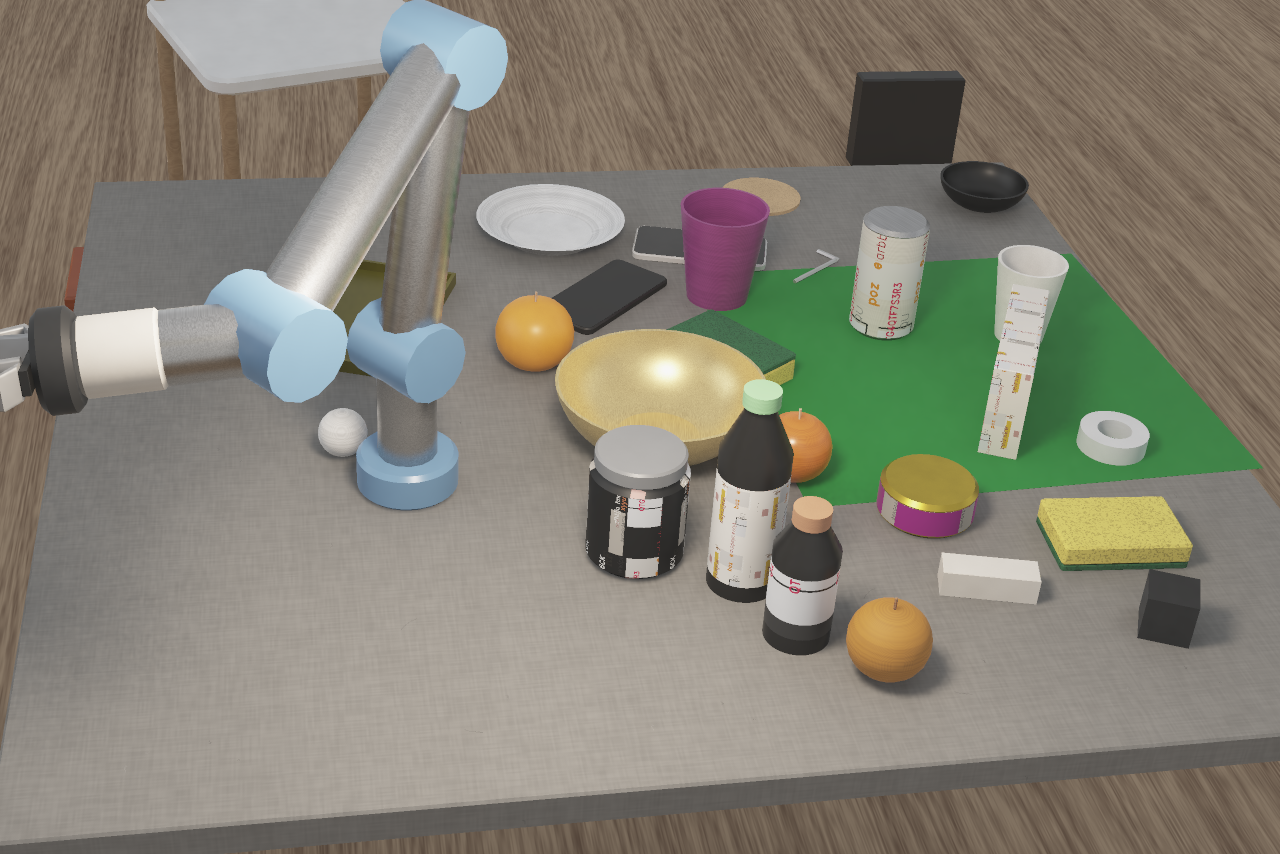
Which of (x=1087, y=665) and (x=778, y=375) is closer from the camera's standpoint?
(x=1087, y=665)

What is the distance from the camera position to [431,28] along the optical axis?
52.81 inches

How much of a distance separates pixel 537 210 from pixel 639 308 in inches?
9.04

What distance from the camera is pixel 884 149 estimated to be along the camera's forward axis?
12.682 ft

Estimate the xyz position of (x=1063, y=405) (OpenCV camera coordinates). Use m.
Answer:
(0.408, -0.021, 1.726)

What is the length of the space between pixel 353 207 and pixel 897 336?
738 millimetres

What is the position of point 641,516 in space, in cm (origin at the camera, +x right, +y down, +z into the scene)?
(0.1, 7.1, 141.8)

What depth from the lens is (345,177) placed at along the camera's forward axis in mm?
1242

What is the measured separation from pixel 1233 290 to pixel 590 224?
1.956 metres

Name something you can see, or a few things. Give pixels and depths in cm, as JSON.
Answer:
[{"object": "can", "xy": [889, 272], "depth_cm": 176.4}]

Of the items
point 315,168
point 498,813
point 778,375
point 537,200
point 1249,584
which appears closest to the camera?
point 498,813

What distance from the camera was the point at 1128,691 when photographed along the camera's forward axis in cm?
137.9

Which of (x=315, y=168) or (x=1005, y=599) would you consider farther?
(x=315, y=168)

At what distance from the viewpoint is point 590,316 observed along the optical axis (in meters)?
1.799

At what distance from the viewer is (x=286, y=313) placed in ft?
3.742

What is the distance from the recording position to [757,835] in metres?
2.214

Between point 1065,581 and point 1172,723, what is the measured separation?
0.176 m

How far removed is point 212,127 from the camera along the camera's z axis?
3855 millimetres
